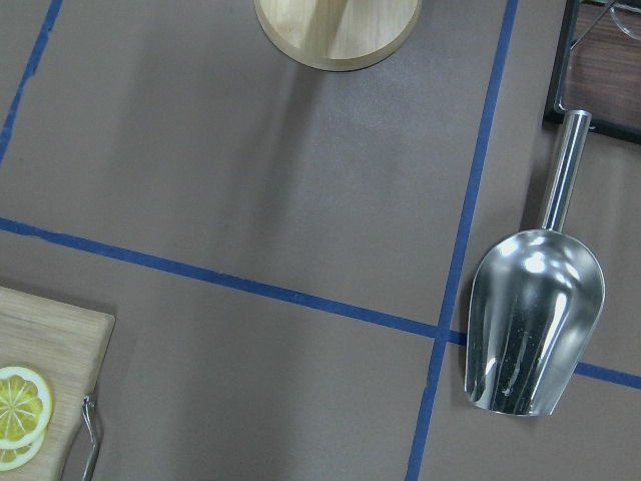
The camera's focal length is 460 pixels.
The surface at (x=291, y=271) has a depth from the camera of 38.3 cm.
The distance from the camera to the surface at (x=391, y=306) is 38.0 cm.
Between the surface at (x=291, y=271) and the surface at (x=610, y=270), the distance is 26.7 cm.
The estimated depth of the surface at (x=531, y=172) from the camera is 39.8 cm.
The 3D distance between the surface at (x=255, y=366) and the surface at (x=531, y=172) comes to 28.3 cm.
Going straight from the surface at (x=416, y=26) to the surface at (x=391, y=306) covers 25.0 cm.
